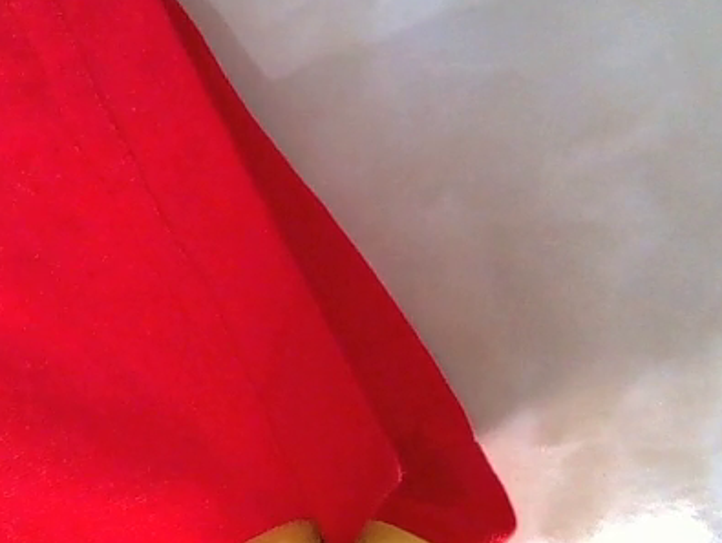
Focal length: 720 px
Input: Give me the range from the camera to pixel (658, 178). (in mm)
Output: 107 mm
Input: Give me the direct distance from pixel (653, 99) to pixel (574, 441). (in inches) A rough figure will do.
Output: 2 in
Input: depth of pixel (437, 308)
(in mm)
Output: 114 mm
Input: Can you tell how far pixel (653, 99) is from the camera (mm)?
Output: 105 mm
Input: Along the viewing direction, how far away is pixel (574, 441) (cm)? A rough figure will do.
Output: 12 cm
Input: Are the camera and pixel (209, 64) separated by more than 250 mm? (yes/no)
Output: no
